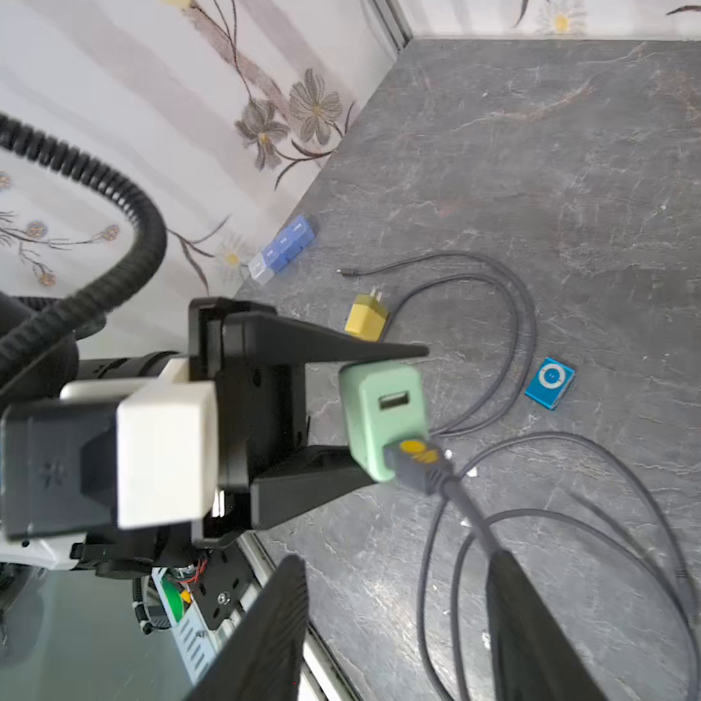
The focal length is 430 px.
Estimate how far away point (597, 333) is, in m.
0.400
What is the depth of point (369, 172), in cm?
66.6
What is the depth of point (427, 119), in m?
0.648
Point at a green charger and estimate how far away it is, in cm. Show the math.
Pixel: (381, 388)
Endpoints: (345, 427), (426, 412)
Span in the image = √((426 − 345)² + (427 − 412)²) = 82 px
True span ≈ 3.3 cm
Distance = focal length × true span / span in the image = 430 × 3.3 / 82 = 17.3 cm
